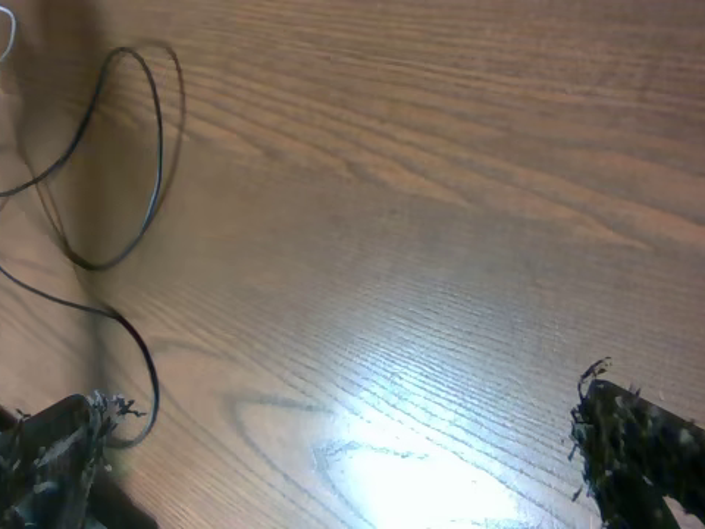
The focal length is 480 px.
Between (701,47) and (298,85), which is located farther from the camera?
(298,85)

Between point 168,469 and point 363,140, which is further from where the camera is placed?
point 168,469

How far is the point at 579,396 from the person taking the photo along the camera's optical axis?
0.998ft

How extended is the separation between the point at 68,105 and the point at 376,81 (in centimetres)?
37.6

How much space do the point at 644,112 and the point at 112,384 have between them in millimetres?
516

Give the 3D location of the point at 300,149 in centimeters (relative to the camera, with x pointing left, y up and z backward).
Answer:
(4.3, 9.5, -38.9)

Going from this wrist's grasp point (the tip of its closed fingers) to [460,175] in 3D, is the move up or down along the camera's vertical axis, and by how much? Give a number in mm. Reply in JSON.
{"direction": "up", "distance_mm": 96}

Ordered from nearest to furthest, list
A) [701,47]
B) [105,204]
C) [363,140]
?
[701,47], [363,140], [105,204]

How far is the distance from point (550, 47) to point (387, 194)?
14.2cm

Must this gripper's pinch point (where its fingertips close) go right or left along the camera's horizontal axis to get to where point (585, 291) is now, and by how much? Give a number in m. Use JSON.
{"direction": "right", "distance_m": 0.149}

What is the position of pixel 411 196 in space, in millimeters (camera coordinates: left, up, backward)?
(-42, 50, -349)

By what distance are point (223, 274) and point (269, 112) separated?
14.7 centimetres

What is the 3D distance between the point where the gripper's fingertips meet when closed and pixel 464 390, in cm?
25.8

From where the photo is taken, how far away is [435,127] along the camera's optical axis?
0.34 m

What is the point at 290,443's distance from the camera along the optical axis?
394 millimetres

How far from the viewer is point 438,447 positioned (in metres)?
0.34

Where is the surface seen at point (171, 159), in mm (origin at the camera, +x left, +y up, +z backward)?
(175, 101, -449)

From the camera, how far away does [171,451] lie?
17.79 inches

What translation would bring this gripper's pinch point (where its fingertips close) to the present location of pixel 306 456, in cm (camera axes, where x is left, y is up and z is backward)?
(3.3, -12.2, -29.2)

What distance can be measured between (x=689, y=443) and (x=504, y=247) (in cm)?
26.0

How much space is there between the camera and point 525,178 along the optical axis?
0.32 meters

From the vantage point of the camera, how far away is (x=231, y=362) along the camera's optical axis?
1.377 feet

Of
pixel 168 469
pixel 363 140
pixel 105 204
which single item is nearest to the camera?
pixel 363 140

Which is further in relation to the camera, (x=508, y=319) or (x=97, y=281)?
(x=97, y=281)

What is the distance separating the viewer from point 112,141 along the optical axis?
484mm

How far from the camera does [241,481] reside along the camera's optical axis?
415 mm

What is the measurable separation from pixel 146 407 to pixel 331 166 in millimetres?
304
